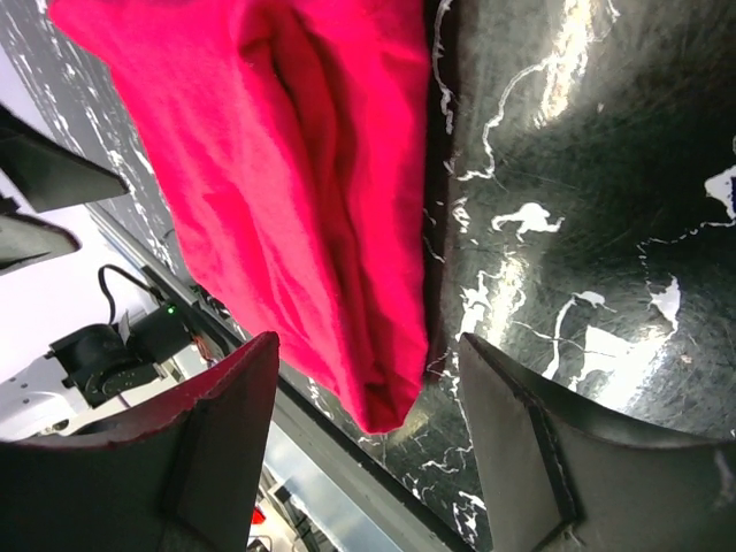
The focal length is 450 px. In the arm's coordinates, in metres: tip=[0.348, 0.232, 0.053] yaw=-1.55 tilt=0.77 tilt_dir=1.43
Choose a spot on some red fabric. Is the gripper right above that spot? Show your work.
Red fabric: pixel (277, 112)
Where the gripper would land: (450, 271)
Gap right in the picture: about -0.043 m
Gap up in the picture: about 0.062 m
Picture right, in the arm's axes = (cos(yaw), sin(yaw)) = (cos(-1.55), sin(-1.55)) = (0.021, -1.000)
Picture up, in the arm's axes = (-sin(yaw), cos(yaw)) = (1.000, 0.021)
Move = gap right * picture right + gap up * picture up = -0.043 * (0.021, -1.000) + 0.062 * (1.000, 0.021) = (0.061, 0.044) m
Target = tip + move = (0.348, 0.232) + (0.061, 0.044) = (0.409, 0.276) m
Distance to move = sqrt(0.061^2 + 0.044^2) = 0.075 m
Lined up (within 0.02 m)? 0.075 >= 0.02, so no
